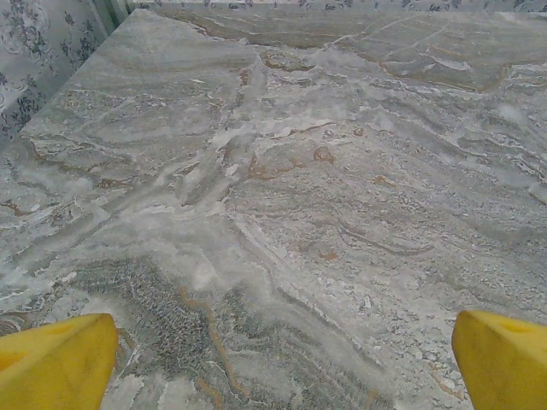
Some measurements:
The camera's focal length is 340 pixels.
Given the point at x=483, y=114 and the point at x=39, y=225, the farther one from the lens is the point at x=483, y=114.
The camera is separated from the point at x=307, y=97 by 10 inches.
Seen from the camera, the point at x=253, y=132 lies at a depth of 10 inches.
The estimated distance from the point at x=253, y=132 to the point at x=39, y=225 is 6 inches.
Relative to the camera, the point at x=238, y=281 sits at a depth of 7 inches.
